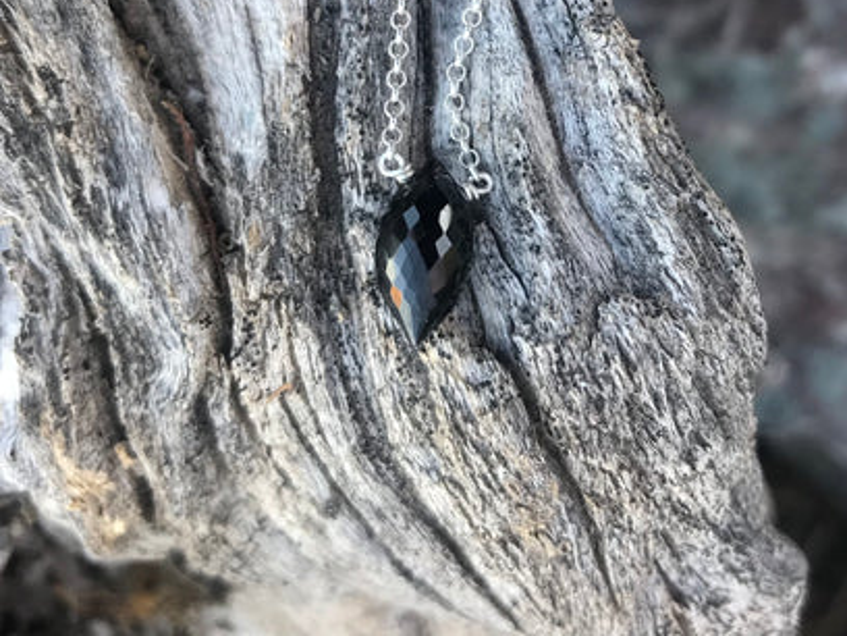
I'm curious how wide the faceted black gemstone is. Roughly is fine.
8 mm.

What's the physical length of the faceted black gemstone? Roughly is fine.
16 mm.

Depth to the faceted black gemstone, please.
1: 143 mm 2: 88 mm
1

What's the length of the vector from the necklace at column 430, row 196 to the faceted black gemstone at column 424, row 250? Roughly is fine.
6 mm.

